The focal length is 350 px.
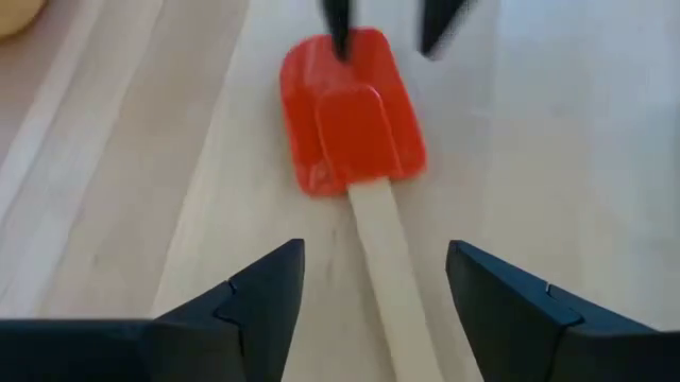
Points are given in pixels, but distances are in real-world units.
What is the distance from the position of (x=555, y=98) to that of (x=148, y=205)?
0.216 meters

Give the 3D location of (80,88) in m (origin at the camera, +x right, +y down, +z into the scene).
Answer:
(-0.141, -0.057, 0.182)

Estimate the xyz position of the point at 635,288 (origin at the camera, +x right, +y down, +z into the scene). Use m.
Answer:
(0.135, 0.043, 0.157)

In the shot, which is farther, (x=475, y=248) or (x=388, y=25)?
(x=388, y=25)

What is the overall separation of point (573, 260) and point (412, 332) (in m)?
0.083

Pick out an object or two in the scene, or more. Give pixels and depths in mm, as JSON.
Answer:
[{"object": "handle", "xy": [384, 277], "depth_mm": 156}]

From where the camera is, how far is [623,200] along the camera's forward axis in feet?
0.551

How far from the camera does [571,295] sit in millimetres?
70

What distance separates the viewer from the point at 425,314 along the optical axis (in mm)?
154

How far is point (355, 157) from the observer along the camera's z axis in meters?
0.154

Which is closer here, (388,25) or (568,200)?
(568,200)

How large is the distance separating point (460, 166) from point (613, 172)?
3.06 inches

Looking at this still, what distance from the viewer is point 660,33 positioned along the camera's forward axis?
0.193m

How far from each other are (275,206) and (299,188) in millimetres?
14

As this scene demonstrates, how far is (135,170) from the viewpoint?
0.170 metres

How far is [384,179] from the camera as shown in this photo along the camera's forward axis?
15.9 centimetres

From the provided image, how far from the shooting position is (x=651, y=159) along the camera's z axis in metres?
0.173

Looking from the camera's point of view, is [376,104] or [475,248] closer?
[475,248]
